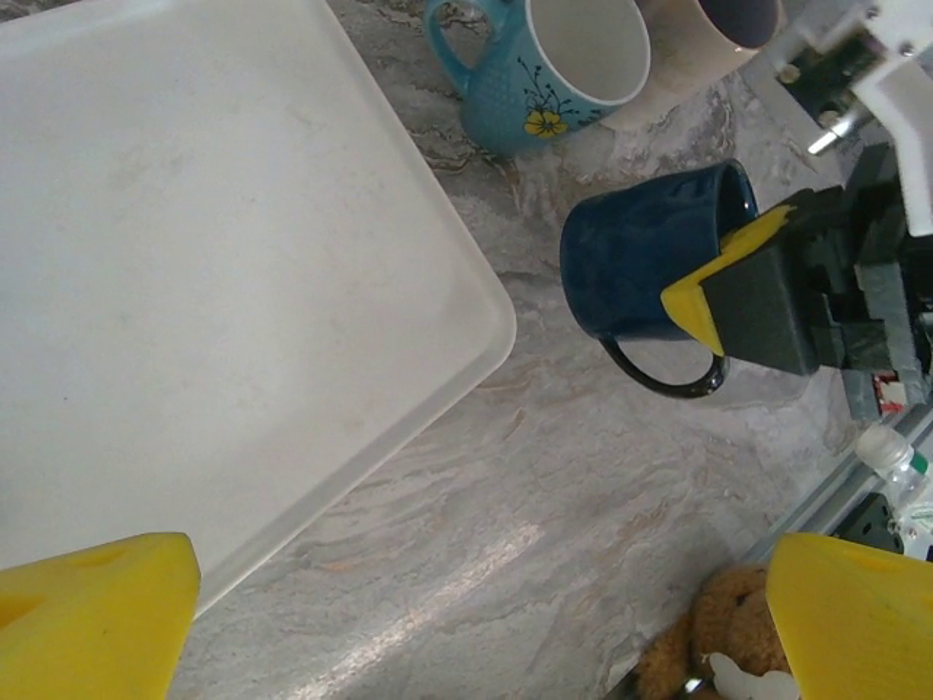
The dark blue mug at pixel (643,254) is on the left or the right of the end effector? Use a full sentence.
Compared with the jaws, the dark blue mug at pixel (643,254) is off to the right.

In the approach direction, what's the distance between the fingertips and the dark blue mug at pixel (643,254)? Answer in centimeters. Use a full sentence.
Projected onto the approach axis, the distance from the fingertips to the dark blue mug at pixel (643,254) comes to 20.0cm.

